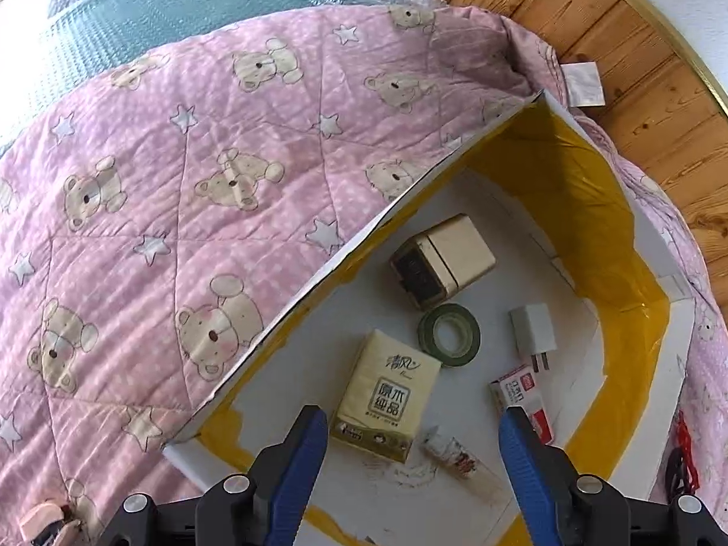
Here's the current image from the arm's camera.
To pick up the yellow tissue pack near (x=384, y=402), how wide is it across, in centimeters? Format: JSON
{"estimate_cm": 5.2}
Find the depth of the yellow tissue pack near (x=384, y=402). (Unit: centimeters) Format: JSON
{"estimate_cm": 22.1}
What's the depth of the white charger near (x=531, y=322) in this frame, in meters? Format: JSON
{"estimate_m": 0.290}
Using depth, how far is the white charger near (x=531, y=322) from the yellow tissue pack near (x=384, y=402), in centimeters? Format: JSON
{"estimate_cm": 14.4}
